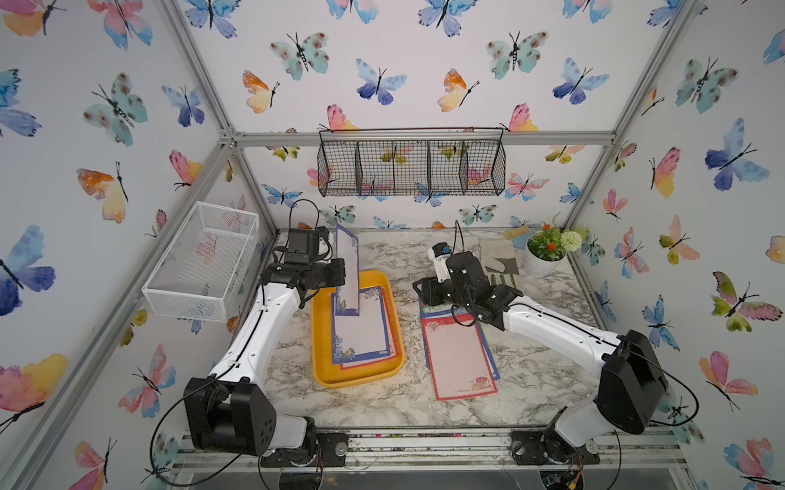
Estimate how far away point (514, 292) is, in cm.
60.2
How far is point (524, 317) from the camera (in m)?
0.549
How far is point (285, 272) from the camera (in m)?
0.560
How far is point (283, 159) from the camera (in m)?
1.031
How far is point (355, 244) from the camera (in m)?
0.959
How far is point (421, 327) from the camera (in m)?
0.967
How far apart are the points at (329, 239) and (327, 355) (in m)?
0.356
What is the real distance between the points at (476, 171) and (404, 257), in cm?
39.3
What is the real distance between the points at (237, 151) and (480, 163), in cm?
77.1
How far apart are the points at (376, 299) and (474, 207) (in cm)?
52.6
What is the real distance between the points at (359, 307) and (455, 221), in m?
0.446
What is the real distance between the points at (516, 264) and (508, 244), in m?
0.100
